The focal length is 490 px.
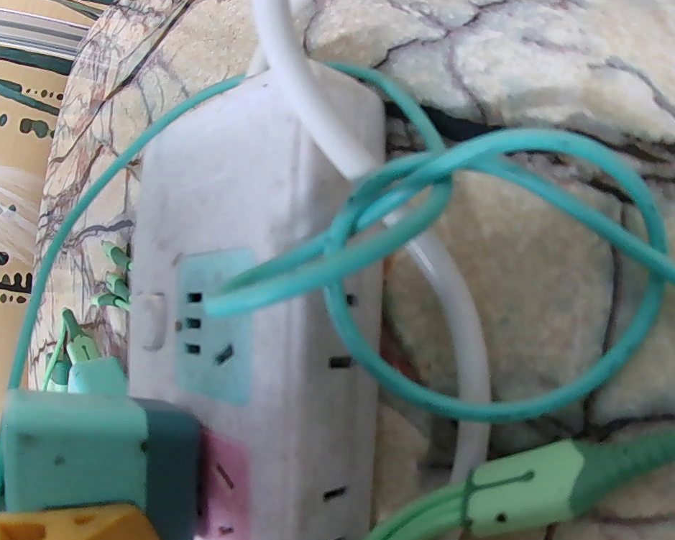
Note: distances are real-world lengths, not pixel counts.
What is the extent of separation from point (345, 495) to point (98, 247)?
0.235 meters

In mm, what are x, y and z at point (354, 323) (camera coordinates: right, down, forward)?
(3, 10, 95)

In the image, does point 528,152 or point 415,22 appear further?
point 415,22

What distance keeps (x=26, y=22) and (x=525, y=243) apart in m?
0.621

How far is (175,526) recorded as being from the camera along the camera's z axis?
94 millimetres

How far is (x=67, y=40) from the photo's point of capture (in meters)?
0.486

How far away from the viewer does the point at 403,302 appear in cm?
10.9

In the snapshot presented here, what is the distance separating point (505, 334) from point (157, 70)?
23.2 centimetres

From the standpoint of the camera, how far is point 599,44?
0.260 feet

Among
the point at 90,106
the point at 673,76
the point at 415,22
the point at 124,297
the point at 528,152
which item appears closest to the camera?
the point at 673,76

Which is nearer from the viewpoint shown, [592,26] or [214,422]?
[592,26]

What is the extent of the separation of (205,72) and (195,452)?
0.527 feet

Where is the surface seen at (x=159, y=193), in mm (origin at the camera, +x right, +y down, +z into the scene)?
(-50, -22, 130)

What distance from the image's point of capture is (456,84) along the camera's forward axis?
0.104 meters

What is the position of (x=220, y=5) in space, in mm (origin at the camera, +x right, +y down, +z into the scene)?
(-54, -125, 196)

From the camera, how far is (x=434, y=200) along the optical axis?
8.3 cm

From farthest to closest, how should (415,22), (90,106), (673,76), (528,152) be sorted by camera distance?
1. (90,106)
2. (415,22)
3. (528,152)
4. (673,76)

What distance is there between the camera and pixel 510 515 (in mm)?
71

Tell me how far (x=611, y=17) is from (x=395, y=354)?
0.091 meters

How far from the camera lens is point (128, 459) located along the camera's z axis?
0.087 m

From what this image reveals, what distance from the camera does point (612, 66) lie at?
0.255ft

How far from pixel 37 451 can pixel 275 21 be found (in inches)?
3.69
